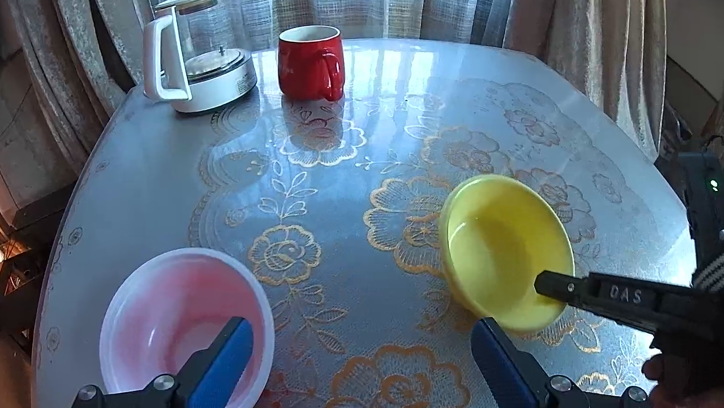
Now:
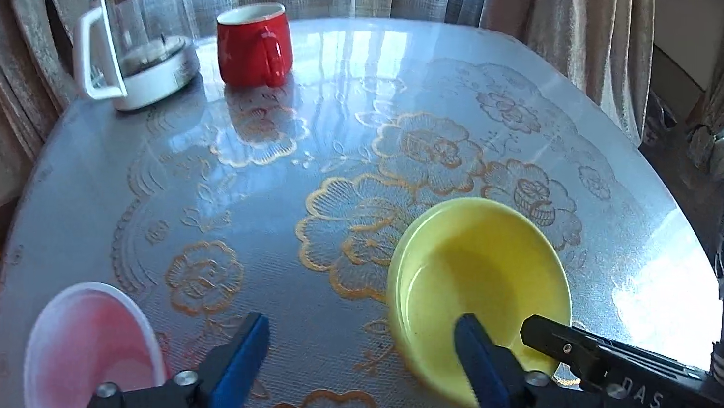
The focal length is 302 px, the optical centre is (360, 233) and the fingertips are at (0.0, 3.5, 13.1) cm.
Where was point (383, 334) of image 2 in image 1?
[439, 300]
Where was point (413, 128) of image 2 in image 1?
[452, 140]
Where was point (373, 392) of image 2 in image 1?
[432, 347]
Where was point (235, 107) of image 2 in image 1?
[296, 116]
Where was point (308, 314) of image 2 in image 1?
[377, 284]
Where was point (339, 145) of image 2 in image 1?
[393, 152]
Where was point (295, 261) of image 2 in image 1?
[364, 243]
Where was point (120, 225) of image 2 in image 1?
[196, 211]
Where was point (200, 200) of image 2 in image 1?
[275, 192]
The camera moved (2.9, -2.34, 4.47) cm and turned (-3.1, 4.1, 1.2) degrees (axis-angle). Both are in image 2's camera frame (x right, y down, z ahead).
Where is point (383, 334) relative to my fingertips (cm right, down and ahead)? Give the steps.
Match in image 1: (439, 300)
Lens distortion: small
Corrected for the turn = (439, 300) rotated by (3.1, -4.1, -1.2) degrees = (417, 281)
Shift in y = 281 - 334 = -53 px
Pixels from centre = 281 - 233 = 48 px
Depth = (focal length × move down - pixels from centre × move ahead) / shift = (302 × (-2.34) - 48 × 4.47) / (-53) = (-706.68 - 214.56) / (-53) = -921.24 / (-53) = 17.4 cm
Right of the camera ≈ 1.4 cm
Down from the camera ≈ 6.0 cm
Offset = (right, down, depth) - fingertips = (1.4, 6.0, 17.4) - (0.0, 3.5, 13.1) = (1.4, 2.5, 4.3) cm
Would the fingertips close on that exact spot? no
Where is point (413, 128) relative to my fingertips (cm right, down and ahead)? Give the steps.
Match in image 1: (452, 140)
Lens distortion: too large to triangulate
Estimated depth ≈ 28.3 cm
Right of the camera ≈ 5.2 cm
Down from the camera ≈ -10.4 cm
Offset = (right, down, depth) - fingertips = (5.2, -10.4, 28.3) - (0.0, 3.5, 13.1) = (5.2, -13.9, 15.2) cm
Would the fingertips close on that exact spot? no
